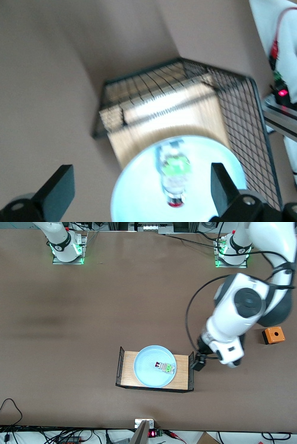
> Would you say the plate at column 139, row 205 is less than 10 inches from the gripper's fingertips? Return JSON.
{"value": true}
> Along the gripper's own up/down axis, how far is the red button at column 174, row 173 from the gripper's pointing line? [inches] Return JSON. Use signs: + is down.
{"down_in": 2.5}
> Would the gripper still be short of the red button at column 174, row 173 after advancing 2 inches in the direction it points? Return JSON.
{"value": true}
> left or right of the gripper, the red button at column 174, row 173? Return JSON.
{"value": "right"}
